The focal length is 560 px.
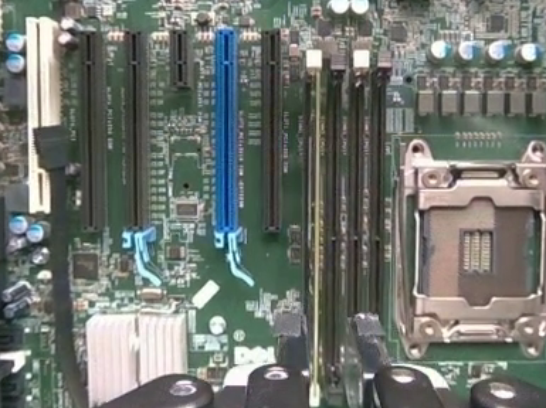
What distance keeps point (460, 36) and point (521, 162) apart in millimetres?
65

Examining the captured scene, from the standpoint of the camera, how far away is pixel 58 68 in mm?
252

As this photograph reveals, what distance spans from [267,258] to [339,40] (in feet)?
0.349

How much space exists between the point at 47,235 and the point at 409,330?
0.569 ft

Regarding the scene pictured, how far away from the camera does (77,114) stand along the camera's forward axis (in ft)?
0.842

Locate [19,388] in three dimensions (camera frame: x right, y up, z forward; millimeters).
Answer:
(-118, -86, 269)

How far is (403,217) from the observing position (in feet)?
0.831

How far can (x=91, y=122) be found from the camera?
0.249m

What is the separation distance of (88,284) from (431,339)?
0.162 m

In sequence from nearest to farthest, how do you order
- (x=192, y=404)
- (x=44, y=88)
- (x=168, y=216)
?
(x=192, y=404) < (x=44, y=88) < (x=168, y=216)

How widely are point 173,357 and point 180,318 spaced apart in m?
0.018

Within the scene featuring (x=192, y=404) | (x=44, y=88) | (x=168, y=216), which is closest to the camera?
(x=192, y=404)

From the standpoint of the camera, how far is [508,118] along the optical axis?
0.254m

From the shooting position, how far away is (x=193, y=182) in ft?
0.853

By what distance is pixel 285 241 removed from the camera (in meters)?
0.262

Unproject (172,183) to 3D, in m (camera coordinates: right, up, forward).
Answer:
(-0.046, 0.010, 0.260)

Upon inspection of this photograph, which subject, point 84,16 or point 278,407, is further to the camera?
point 84,16

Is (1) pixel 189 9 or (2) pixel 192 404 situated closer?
(2) pixel 192 404

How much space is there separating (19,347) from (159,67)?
147 mm

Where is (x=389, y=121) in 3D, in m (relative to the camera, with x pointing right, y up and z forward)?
(0.054, 0.038, 0.254)

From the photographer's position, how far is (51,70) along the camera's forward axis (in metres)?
0.244

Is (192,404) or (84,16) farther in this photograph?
(84,16)

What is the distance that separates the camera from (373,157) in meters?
0.255
